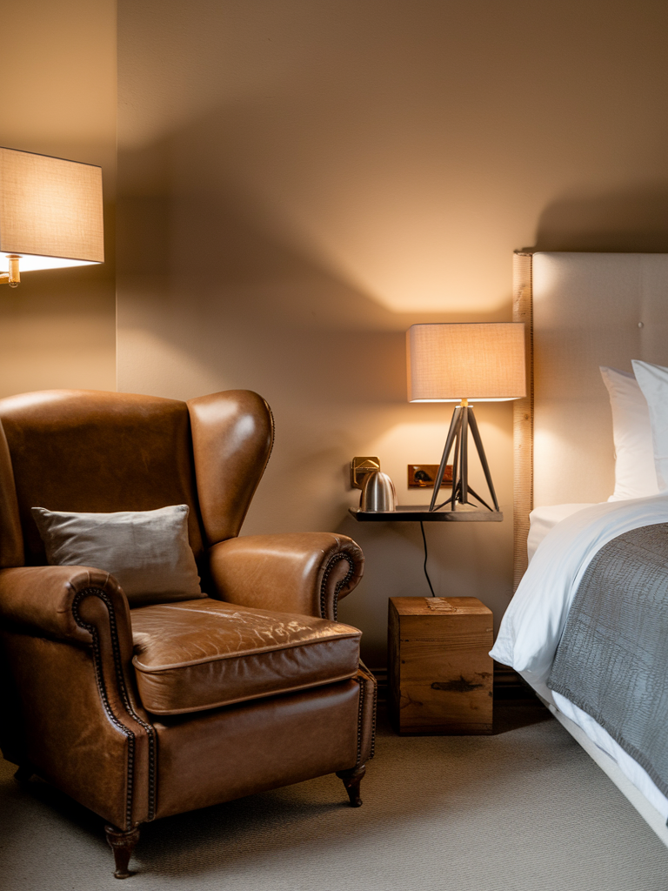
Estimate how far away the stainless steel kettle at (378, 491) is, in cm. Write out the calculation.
Endpoints: (378, 470), (378, 512)
True span ≈ 14.4 cm
Span in the image = 512 − 470 = 42 px
Focal length ≈ 790 px
Distance = focal length × true span / span in the image = 790 × 14.4 / 42 = 270.9 cm
